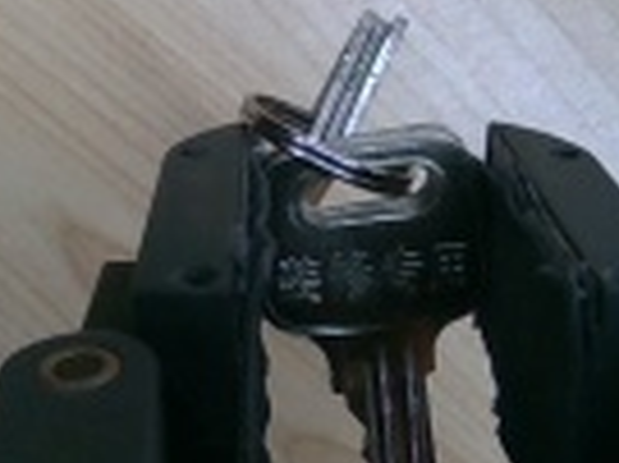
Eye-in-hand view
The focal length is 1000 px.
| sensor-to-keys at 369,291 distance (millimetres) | 106 |
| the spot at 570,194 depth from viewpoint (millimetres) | 91 |
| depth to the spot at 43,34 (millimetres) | 185 |
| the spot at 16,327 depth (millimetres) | 186 |
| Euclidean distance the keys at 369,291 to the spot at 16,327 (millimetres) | 101 |
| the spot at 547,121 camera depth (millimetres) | 191 |
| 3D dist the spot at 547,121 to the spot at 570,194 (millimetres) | 104 |
